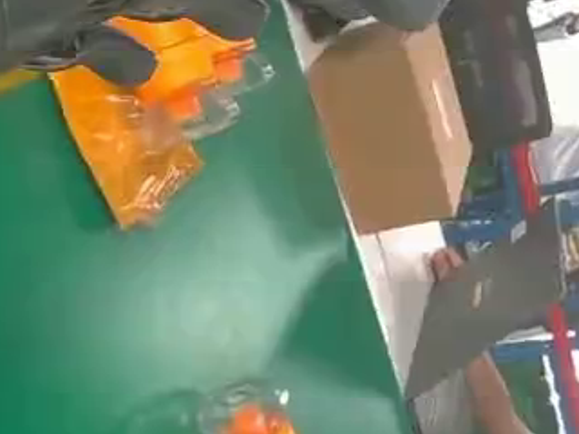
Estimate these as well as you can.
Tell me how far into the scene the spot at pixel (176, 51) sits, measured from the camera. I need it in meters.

approx. 0.437 meters

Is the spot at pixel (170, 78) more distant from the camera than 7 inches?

yes

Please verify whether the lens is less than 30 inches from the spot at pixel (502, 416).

no

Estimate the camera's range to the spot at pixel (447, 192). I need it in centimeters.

approx. 83.9 centimeters

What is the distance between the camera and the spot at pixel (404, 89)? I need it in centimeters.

approx. 81.8 centimeters

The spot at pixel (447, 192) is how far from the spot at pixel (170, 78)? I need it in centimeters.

approx. 47.4 centimeters

